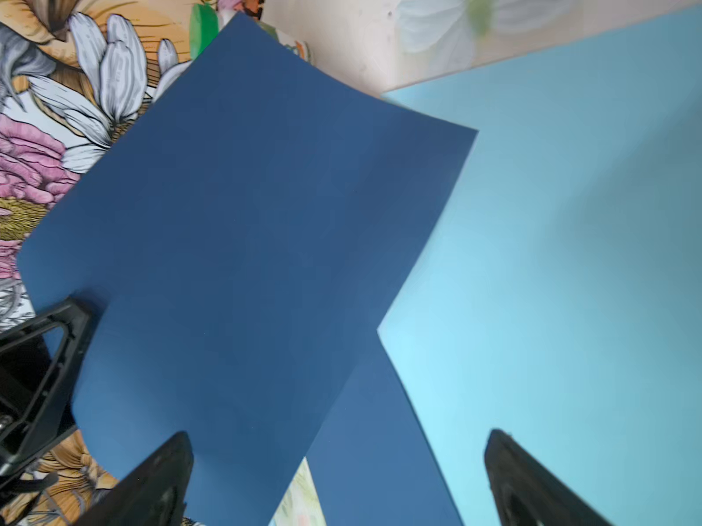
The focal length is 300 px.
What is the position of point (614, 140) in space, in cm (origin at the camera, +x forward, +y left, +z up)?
(13.7, -11.5, 5.0)

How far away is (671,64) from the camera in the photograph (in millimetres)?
124

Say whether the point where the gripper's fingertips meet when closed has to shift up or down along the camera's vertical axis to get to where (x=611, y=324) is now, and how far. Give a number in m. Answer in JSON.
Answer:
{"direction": "up", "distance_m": 0.028}

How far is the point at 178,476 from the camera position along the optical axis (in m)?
0.081

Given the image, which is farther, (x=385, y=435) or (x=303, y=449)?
(x=385, y=435)

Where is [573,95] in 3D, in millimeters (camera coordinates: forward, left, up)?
(147, -104, 73)

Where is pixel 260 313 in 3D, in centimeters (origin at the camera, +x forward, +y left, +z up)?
(18.3, 5.8, -3.0)

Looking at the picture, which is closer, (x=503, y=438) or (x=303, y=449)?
(x=503, y=438)

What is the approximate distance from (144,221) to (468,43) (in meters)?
0.224

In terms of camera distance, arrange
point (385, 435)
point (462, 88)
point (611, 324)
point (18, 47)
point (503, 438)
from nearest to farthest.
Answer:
point (503, 438) → point (611, 324) → point (462, 88) → point (385, 435) → point (18, 47)

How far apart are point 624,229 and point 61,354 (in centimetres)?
29.4

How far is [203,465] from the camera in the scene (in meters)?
0.159

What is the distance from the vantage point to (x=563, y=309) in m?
0.154

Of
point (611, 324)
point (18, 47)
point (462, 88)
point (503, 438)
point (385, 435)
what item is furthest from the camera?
point (18, 47)

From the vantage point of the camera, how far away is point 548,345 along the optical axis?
0.160 meters

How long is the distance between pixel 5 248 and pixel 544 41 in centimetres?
74.4

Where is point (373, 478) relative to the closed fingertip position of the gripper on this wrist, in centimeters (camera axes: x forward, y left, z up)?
(18.3, -2.5, -13.8)

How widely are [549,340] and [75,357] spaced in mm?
265

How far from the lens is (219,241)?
18.7 cm

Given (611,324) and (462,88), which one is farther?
(462,88)

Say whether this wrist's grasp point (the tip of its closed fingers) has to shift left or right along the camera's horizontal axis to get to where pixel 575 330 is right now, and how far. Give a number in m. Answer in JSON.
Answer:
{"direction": "right", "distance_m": 0.115}

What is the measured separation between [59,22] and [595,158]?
50.4 centimetres

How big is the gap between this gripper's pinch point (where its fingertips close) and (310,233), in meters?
0.126

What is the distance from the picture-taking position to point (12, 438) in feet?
0.489

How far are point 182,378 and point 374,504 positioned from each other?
225 millimetres

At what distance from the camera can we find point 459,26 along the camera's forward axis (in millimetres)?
187

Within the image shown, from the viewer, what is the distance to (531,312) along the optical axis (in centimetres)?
16.5
